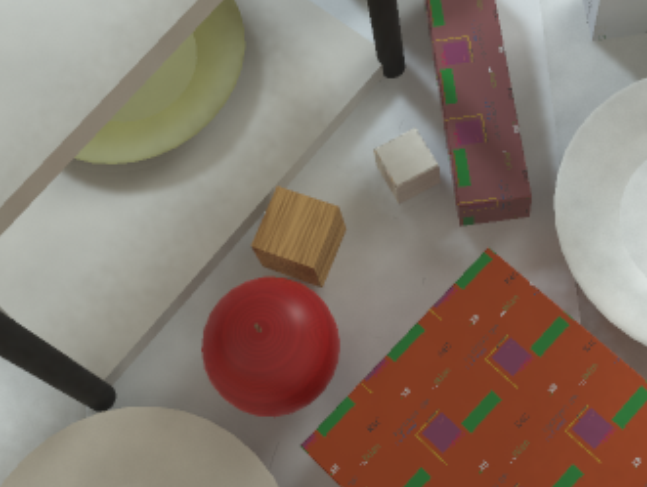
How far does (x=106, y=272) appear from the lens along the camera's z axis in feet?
2.34

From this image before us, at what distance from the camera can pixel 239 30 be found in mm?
741

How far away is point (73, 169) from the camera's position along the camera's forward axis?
74.1cm

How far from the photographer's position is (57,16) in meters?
0.51
